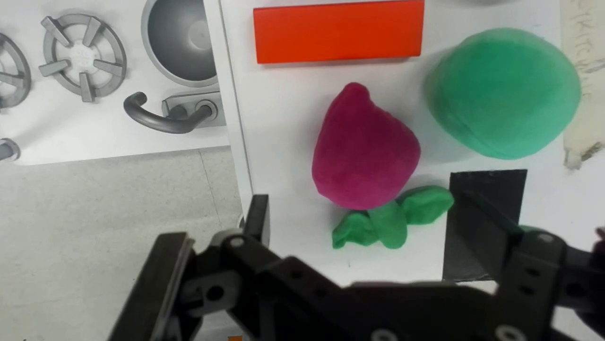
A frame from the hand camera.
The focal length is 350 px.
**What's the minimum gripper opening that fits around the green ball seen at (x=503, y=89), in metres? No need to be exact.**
0.06m

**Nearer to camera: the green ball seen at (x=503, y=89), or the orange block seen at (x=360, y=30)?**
the green ball

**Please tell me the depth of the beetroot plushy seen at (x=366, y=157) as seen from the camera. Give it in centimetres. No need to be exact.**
19cm

